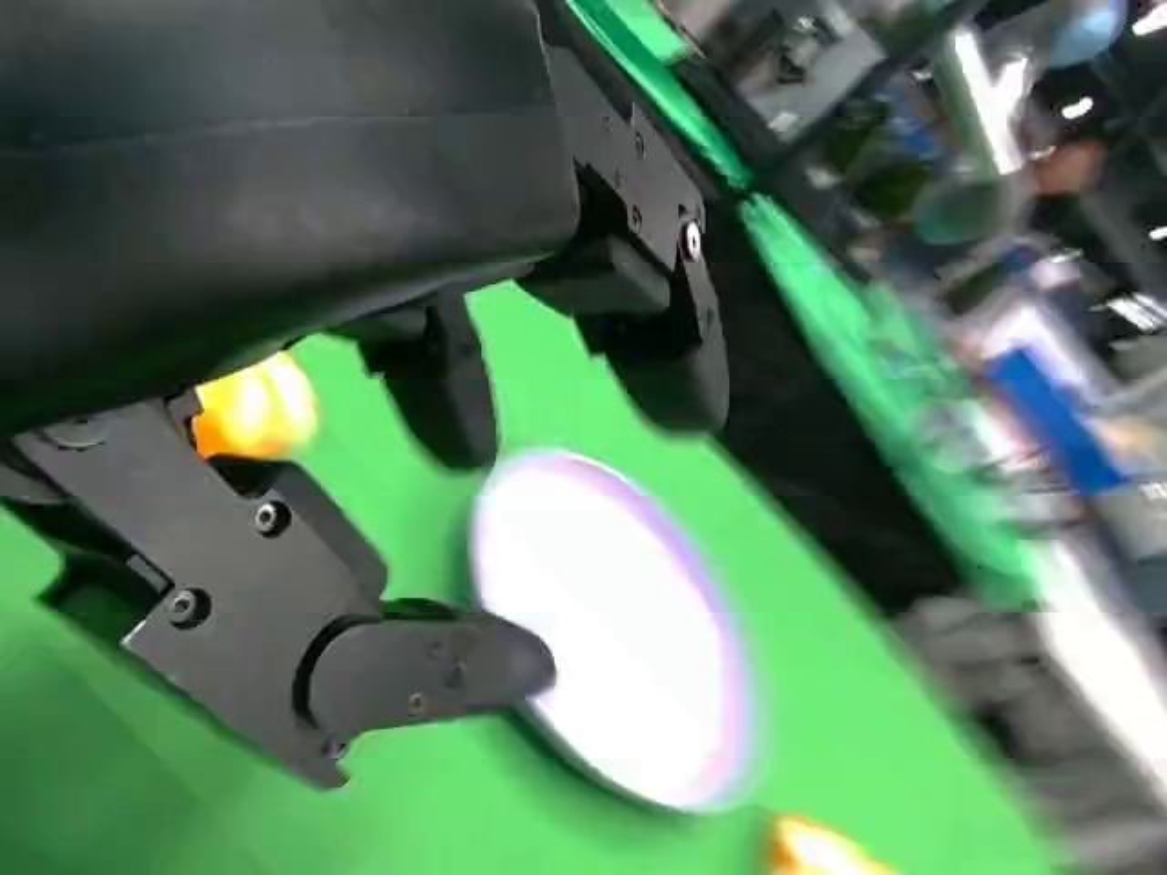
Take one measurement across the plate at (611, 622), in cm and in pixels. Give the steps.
Real size ≈ 19.6 cm
Edges: (538, 451), (689, 811)
Apparent size = √((689 - 538)² + (811 - 451)²) = 390 px
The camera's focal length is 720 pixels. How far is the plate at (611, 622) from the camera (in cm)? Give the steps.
Distance = focal length · real size / apparent size = 720 · 19.6 / 390 = 36.2 cm
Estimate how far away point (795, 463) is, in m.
1.02
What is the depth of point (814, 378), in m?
0.97
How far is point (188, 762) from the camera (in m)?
0.21
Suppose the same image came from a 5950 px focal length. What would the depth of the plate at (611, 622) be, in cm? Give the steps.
Distance = focal length · real size / apparent size = 5950 · 19.6 / 390 = 299.0 cm
